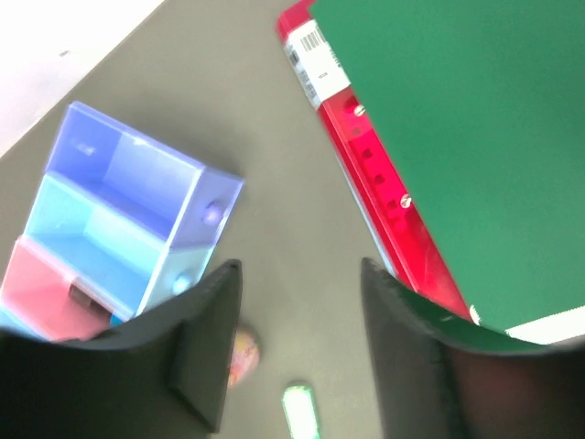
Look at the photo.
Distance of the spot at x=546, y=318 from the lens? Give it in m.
0.257 m
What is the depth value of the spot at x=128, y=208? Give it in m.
0.358 m
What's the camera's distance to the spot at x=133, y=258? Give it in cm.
40.4 cm
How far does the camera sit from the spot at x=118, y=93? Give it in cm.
41.6 cm
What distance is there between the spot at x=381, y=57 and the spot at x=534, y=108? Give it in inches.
4.7 in
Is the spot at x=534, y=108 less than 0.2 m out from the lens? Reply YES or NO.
NO
